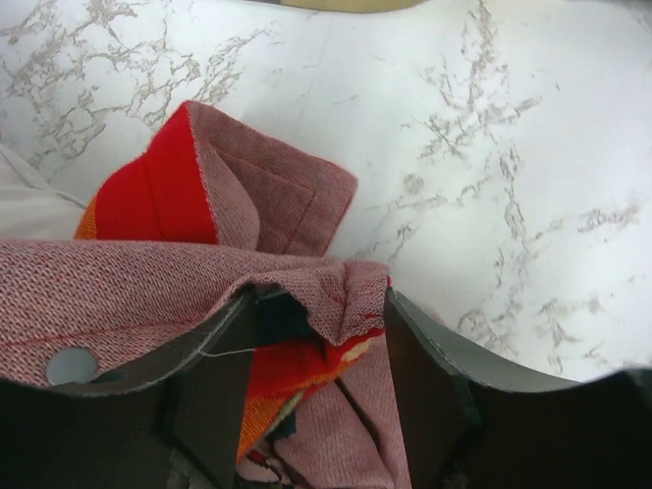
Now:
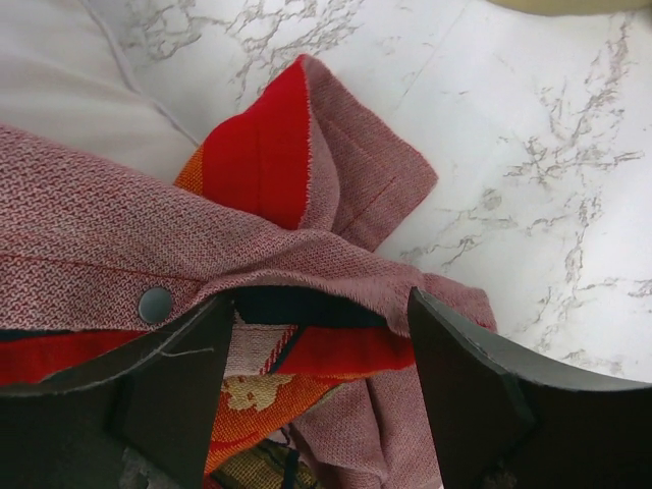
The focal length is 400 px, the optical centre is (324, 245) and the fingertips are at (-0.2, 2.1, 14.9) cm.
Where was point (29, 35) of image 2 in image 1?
out of view
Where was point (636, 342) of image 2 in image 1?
[605, 275]
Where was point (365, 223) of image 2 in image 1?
[300, 242]
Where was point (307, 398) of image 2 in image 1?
[263, 419]
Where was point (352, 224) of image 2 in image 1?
[289, 247]
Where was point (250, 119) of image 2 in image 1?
[138, 168]
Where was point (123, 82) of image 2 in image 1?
[23, 182]
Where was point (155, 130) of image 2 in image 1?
[54, 213]
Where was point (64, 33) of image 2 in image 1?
out of view
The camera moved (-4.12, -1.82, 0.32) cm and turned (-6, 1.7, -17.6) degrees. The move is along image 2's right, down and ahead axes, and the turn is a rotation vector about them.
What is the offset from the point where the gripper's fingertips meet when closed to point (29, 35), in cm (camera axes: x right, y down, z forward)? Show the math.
In image 1: out of view, so can't triangulate
Depth: about 13.0 cm
Right of the camera = (x - centre x) * depth / focal length = (29 - 324) * 13.0 / 400 = -9.6 cm
Down from the camera = (y - centre y) * depth / focal length = (35 - 245) * 13.0 / 400 = -6.8 cm
From the fingertips = (right, down, depth) - fingertips = (-9.6, -6.8, 13.0) - (-0.2, 2.1, 14.9) = (-9.4, -8.9, -1.9) cm
Between the fingers? no
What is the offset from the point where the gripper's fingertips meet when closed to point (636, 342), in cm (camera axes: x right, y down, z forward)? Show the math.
In image 1: (605, 275)
Lens distortion: small
With the camera's turn undone = (605, 275) rotated by (6, -1.7, 17.6) degrees = (569, 313)
Parallax in x = 569 - 636 = -67 px
Pixels from centre = 569 - 324 = 245 px
Depth = (focal length * move right - pixels from centre * move ahead) / parallax = (400 * (-4.12) - 245 * 0.32) / (-67) = (-1648 - 78.4) / (-67) = -1726.4 / (-67) = 25.8 cm
Right of the camera: about 20.4 cm
Down from the camera: about 6.4 cm
From the fingertips = (right, down, depth) - fingertips = (20.4, 6.4, 25.8) - (-0.2, 2.1, 14.9) = (20.6, 4.3, 10.9) cm
Between the fingers? no
